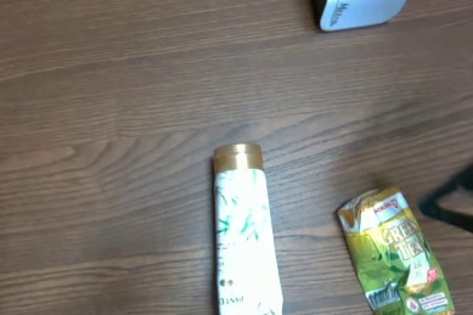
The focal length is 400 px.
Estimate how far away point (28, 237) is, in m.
0.398
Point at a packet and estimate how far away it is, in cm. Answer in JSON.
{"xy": [401, 276], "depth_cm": 35.2}
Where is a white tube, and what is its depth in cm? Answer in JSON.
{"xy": [247, 268], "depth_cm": 35.6}
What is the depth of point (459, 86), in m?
0.430
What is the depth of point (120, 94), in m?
0.419
